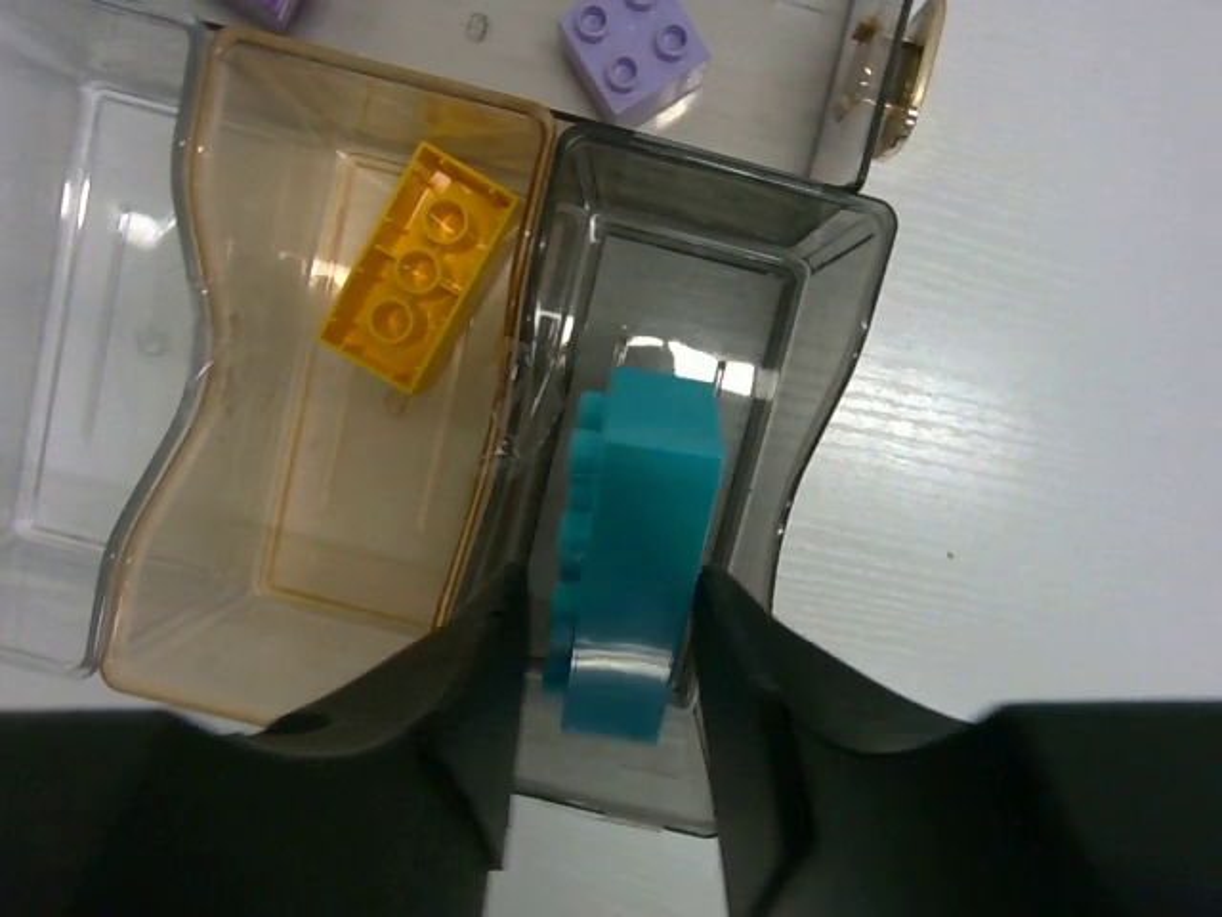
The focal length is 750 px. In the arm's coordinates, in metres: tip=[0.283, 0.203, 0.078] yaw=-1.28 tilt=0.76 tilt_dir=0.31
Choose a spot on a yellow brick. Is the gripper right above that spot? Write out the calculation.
Yellow brick: pixel (421, 264)
Spot straight below the gripper: (610, 581)
Gap right in the image ≈ -0.056 m
Gap up in the image ≈ 0.076 m
Image right, in the arm's axes = (cos(yaw), sin(yaw)) = (cos(-1.28), sin(-1.28)) = (0.287, -0.958)
Image up, in the arm's axes = (-sin(yaw), cos(yaw)) = (0.958, 0.287)
Move = gap right * image right + gap up * image up = -0.056 * (0.287, -0.958) + 0.076 * (0.958, 0.287) = (0.057, 0.075) m
New position = tip + move = (0.283, 0.203) + (0.057, 0.075) = (0.340, 0.278) m
Length of the move = sqrt(0.057^2 + 0.075^2) = 0.094 m
Lined up (within 0.02 m)? 0.094 >= 0.02, so no
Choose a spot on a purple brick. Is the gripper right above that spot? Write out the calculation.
Purple brick: pixel (632, 46)
Spot straight below the gripper: (610, 581)
Gap right in the image ≈ 0.006 m
Gap up in the image ≈ 0.134 m
Image right, in the arm's axes = (cos(yaw), sin(yaw)) = (cos(-1.28), sin(-1.28)) = (0.287, -0.958)
Image up, in the arm's axes = (-sin(yaw), cos(yaw)) = (0.958, 0.287)
Move = gap right * image right + gap up * image up = 0.006 * (0.287, -0.958) + 0.134 * (0.958, 0.287) = (0.130, 0.033) m
New position = tip + move = (0.283, 0.203) + (0.130, 0.033) = (0.413, 0.236) m
Length of the move = sqrt(0.130^2 + 0.033^2) = 0.134 m
Lined up (within 0.02 m)? 0.134 >= 0.02, so no
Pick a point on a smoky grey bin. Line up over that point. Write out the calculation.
Smoky grey bin: pixel (800, 249)
Spot straight below the gripper: (610, 581)
Gap right in the image ≈ 0.054 m
Gap up in the image ≈ 0.080 m
Image right, in the arm's axes = (cos(yaw), sin(yaw)) = (cos(-1.28), sin(-1.28)) = (0.287, -0.958)
Image up, in the arm's axes = (-sin(yaw), cos(yaw)) = (0.958, 0.287)
Move = gap right * image right + gap up * image up = 0.054 * (0.287, -0.958) + 0.080 * (0.958, 0.287) = (0.092, -0.029) m
New position = tip + move = (0.283, 0.203) + (0.092, -0.029) = (0.375, 0.174) m
Length of the move = sqrt(0.092^2 + (-0.029)^2) = 0.096 m
Lined up to begin with (within 0.02 m)? 0.096 >= 0.02, so no
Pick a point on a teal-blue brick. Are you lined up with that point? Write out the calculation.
Teal-blue brick: pixel (640, 535)
Spot straight below the gripper: (610, 581)
Gap right in the image ≈ 0.006 m
Gap up in the image ≈ 0.012 m
Image right, in the arm's axes = (cos(yaw), sin(yaw)) = (cos(-1.28), sin(-1.28)) = (0.287, -0.958)
Image up, in the arm's axes = (-sin(yaw), cos(yaw)) = (0.958, 0.287)
Move = gap right * image right + gap up * image up = 0.006 * (0.287, -0.958) + 0.012 * (0.958, 0.287) = (0.013, -0.002) m
New position = tip + move = (0.283, 0.203) + (0.013, -0.002) = (0.296, 0.201) m
Length of the move = sqrt(0.013^2 + (-0.002)^2) = 0.013 m
Lined up (within 0.02 m)? 0.013 < 0.02, so yes
